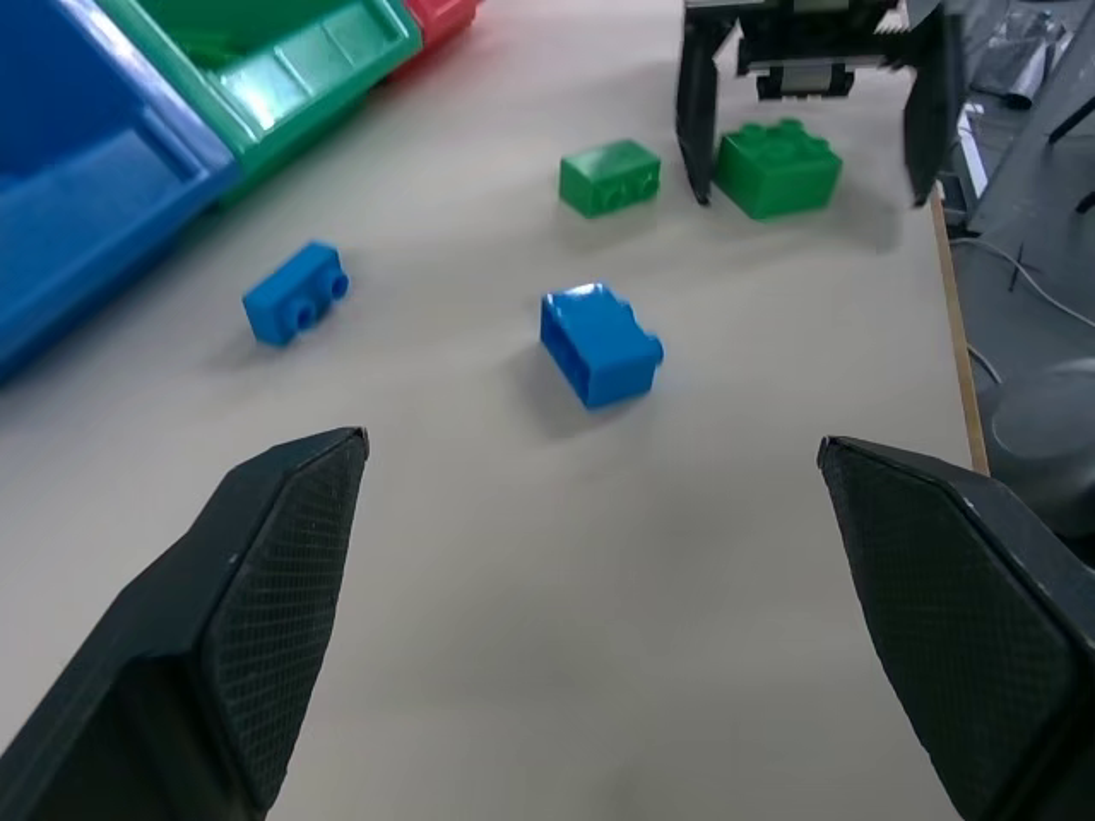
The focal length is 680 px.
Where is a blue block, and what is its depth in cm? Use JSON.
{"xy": [591, 334], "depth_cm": 18.2}
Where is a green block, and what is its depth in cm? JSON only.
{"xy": [777, 170], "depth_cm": 23.7}
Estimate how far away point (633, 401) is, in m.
0.189
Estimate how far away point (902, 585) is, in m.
0.080
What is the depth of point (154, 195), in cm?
19.8
